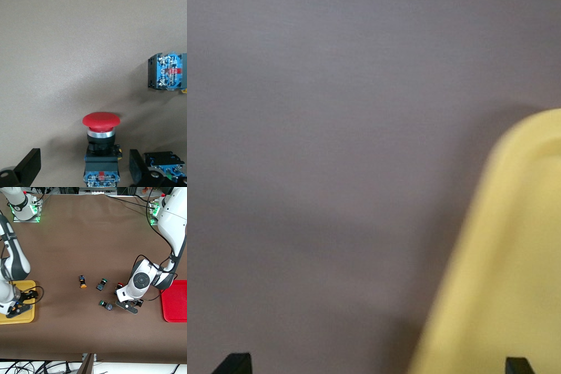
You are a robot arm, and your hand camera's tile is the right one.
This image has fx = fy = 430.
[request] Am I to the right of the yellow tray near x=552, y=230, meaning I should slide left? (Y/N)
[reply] N.
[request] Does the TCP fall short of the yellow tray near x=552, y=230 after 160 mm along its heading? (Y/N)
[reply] N.
